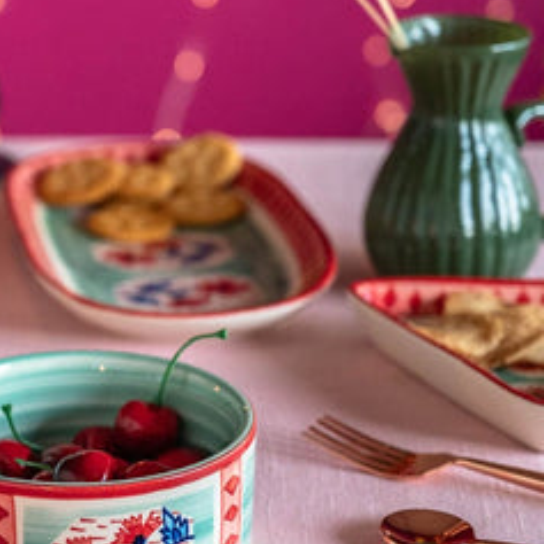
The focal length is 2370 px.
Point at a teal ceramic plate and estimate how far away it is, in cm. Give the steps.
Position in the image: (177, 265)
Endpoints: (21, 242), (333, 274)
Span in the image = √((333 − 21)² + (274 − 242)²) = 314 px
Physical span ≈ 13.3 cm
Depth = focal length × physical span ÷ span in the image = 2370 × 13.3 ÷ 314 = 100.4 cm
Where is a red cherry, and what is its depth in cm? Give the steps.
Position in the image: (152, 416)
Endpoints: (127, 455), (214, 331)
Span in the image = √((214 − 127)² + (455 − 331)²) = 151 px
Physical span ≈ 5.1 cm
Depth = focal length × physical span ÷ span in the image = 2370 × 5.1 ÷ 151 = 80.0 cm
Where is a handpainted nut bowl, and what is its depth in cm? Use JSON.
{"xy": [81, 517], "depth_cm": 72.7}
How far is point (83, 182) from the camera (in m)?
1.083
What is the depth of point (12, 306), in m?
0.976
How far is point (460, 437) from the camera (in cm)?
85.3
